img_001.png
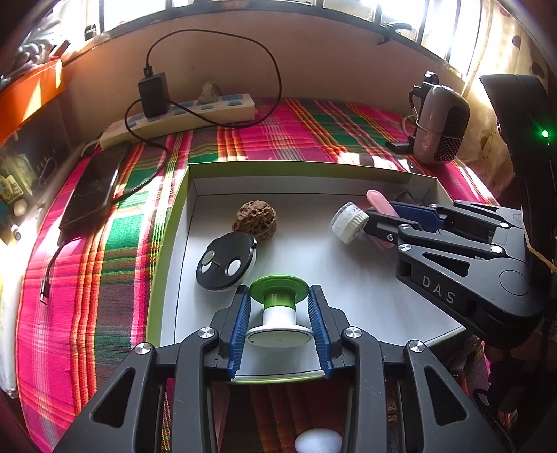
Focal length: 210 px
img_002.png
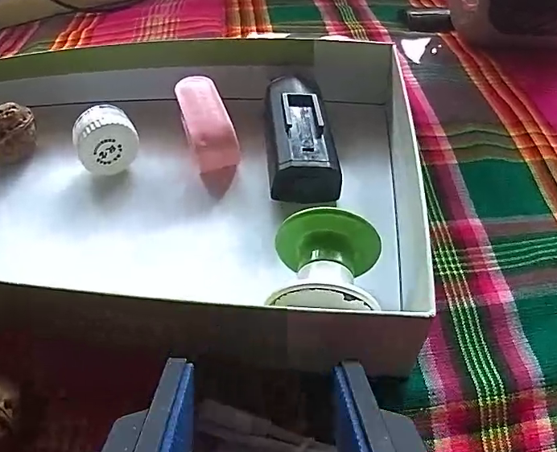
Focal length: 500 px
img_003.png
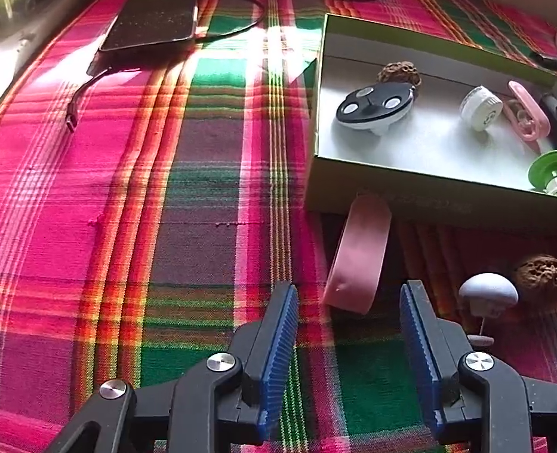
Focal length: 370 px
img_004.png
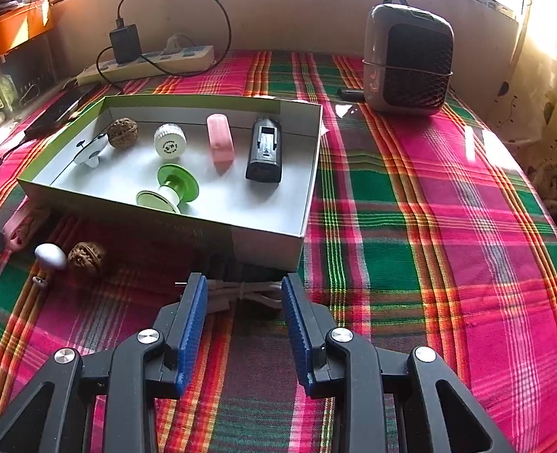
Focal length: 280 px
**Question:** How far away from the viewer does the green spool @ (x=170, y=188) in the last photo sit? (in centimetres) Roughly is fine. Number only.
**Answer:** 18

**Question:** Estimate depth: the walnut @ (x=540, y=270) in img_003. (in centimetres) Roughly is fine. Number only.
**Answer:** 13

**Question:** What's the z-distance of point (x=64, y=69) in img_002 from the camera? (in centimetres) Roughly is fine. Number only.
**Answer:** 24

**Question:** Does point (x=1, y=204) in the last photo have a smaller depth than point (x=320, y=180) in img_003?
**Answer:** no

